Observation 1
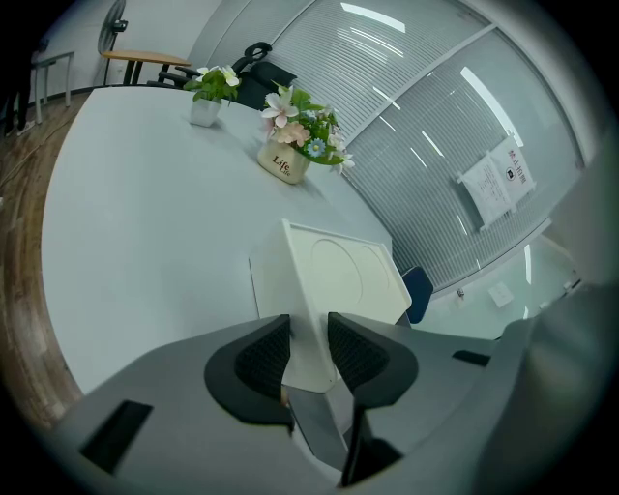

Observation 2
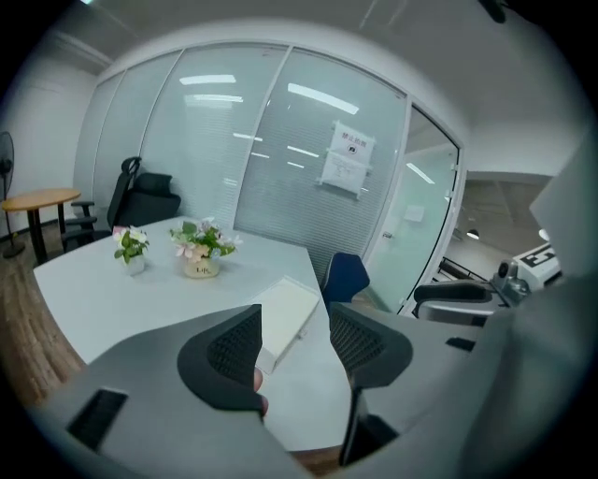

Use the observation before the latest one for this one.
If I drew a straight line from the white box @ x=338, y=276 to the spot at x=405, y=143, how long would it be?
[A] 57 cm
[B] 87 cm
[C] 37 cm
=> [B]
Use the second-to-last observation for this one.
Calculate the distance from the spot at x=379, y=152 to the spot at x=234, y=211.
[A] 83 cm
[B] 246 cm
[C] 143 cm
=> [A]
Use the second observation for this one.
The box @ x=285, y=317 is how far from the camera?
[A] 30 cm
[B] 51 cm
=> [A]
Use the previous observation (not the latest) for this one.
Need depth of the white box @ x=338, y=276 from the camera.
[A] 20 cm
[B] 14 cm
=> [B]
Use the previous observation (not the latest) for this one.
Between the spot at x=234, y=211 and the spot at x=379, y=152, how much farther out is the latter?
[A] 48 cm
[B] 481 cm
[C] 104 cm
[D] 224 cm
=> [A]
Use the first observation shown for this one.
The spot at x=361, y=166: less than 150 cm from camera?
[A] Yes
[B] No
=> [A]
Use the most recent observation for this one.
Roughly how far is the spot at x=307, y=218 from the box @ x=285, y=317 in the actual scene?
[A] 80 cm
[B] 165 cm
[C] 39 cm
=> [A]
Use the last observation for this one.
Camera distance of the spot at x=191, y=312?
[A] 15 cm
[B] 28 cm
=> [B]
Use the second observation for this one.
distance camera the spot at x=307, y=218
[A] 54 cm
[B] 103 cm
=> [B]
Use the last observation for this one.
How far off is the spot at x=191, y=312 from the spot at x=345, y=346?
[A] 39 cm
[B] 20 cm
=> [A]
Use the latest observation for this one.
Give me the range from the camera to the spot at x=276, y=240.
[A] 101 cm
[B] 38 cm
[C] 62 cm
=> [A]
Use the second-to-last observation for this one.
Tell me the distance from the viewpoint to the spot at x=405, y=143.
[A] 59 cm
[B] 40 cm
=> [A]
